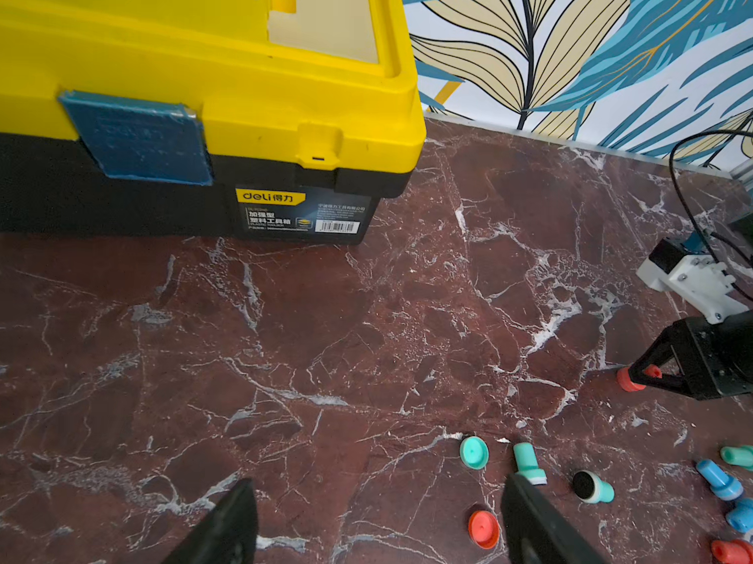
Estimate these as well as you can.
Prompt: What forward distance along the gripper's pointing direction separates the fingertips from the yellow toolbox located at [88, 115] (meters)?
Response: 0.144 m

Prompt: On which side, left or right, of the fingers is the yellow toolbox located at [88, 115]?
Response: left

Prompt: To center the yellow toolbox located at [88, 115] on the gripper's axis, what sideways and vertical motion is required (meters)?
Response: 0.160 m left / 0.089 m up

